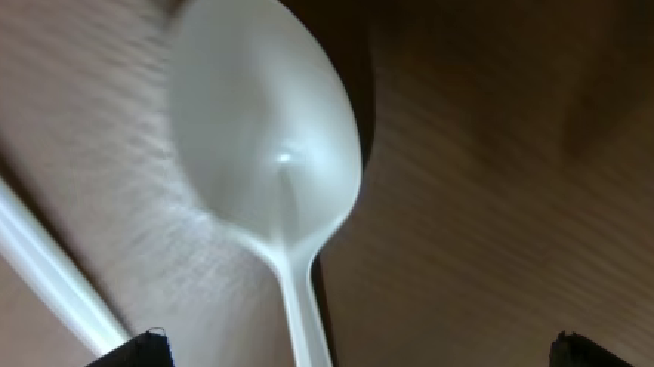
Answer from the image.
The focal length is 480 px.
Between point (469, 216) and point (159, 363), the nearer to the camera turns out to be point (159, 363).
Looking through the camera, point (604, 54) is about 96 millimeters away.
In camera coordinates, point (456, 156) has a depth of 110 millimeters.
